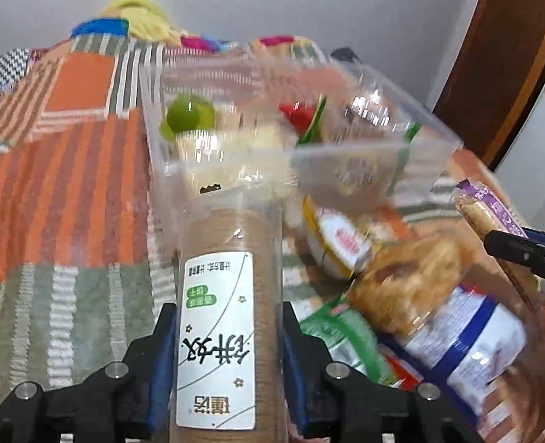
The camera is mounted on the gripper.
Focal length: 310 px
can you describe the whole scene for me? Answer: a pale see-through bin with assorted items in it sits on a striped, patchwork-style cover. colourful shiny packets lie in front of it on the right, and a brown cylindrical pack is held up close to the camera. another black gripper reaches in from the right with a purple packet.
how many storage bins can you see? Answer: just one
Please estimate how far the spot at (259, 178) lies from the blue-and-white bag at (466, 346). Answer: About 150 mm
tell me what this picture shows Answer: a black gripper is holding a brown cylindrical pack with a white label, in front of a pale bin and some colourful packets on a striped cover.
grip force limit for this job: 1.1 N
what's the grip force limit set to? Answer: the grip force limit is 1.1 N.
